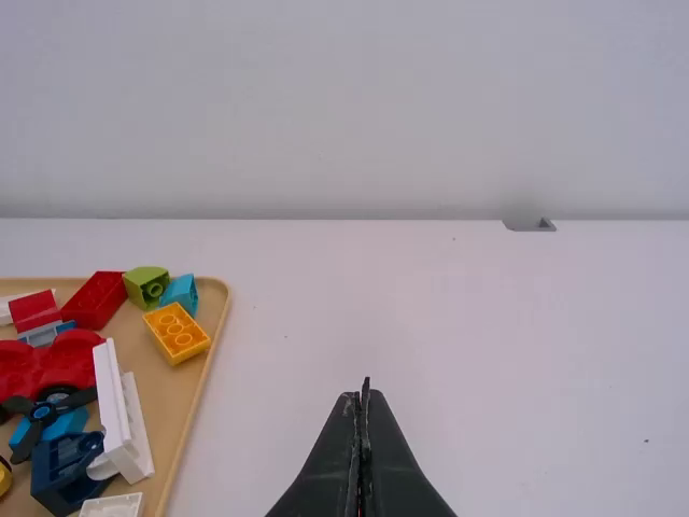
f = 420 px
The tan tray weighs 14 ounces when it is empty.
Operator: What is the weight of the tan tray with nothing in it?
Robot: 14 ounces
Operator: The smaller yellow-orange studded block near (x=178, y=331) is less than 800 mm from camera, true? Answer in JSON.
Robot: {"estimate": true}
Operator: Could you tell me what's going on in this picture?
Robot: A dark gripper points over a mostly bare white table, with a tan tray of colourful toy building pieces at the left.
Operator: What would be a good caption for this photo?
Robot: Toy building pieces in a tray beside an open stretch of white tabletop.
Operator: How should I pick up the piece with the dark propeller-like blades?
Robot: Gently, without bending the blades.
